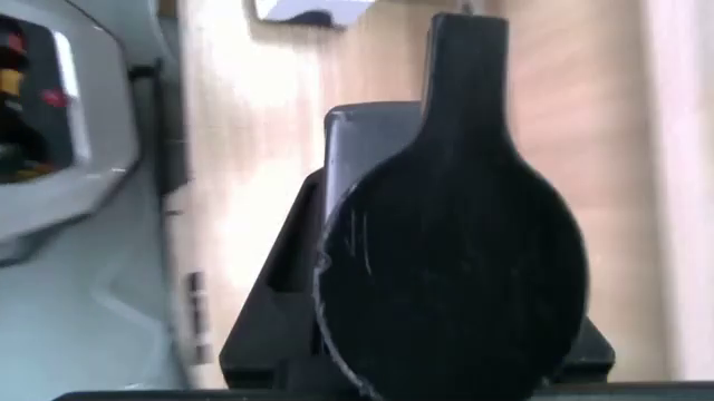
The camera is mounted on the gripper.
Q1. Which has more distance from the camera: the spot at [693, 224] or the spot at [259, 96]?
A. the spot at [259, 96]
B. the spot at [693, 224]
A1. A.

Q2. Which would the camera see as farther away: the spot at [68, 179] or the spot at [241, 162]?
A. the spot at [68, 179]
B. the spot at [241, 162]
A2. A.

Q3. What's the depth of the spot at [683, 65] in this frame?
A. 9.9 inches
B. 20.4 inches
C. 86.6 inches
D. 42.1 inches
A3. A.

Q4. Guess how far the spot at [677, 281] is from the lens.
A. 2.7 inches
B. 10.4 inches
C. 5.3 inches
A4. B.

Q5. Between the spot at [677, 281] and the spot at [683, 65], what's the distance?
A. 6.1 inches
B. 9.5 inches
A5. A.

